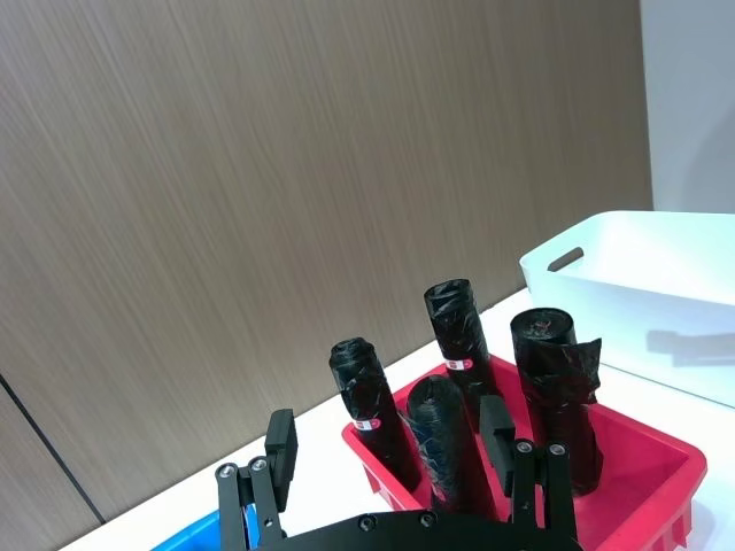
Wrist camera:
How far is the spot at pixel (247, 324) from where the picture was taken (cm)? No need to be exact. Spell it out.
Fifty-six centimetres
Need depth of the spot at pixel (547, 356) from the camera. Use cm. No need to be exact. Spell it out.
Thirty-two centimetres
Of the spot at pixel (156, 373) and the spot at pixel (441, 216), which one is farther from the camera?
The spot at pixel (441, 216)
If you measured from the camera, would the spot at pixel (542, 380) or the spot at pixel (417, 85) be closer?
The spot at pixel (542, 380)
Report the point-to-point distance between the spot at pixel (542, 380) and the spot at pixel (247, 324). Use cm. No need to be exact. Spell it out.
Thirty-six centimetres
How far is it from the spot at pixel (163, 157) over to the spot at pixel (547, 356) (cm)? No need to be exact. Spell it out.
Forty-three centimetres
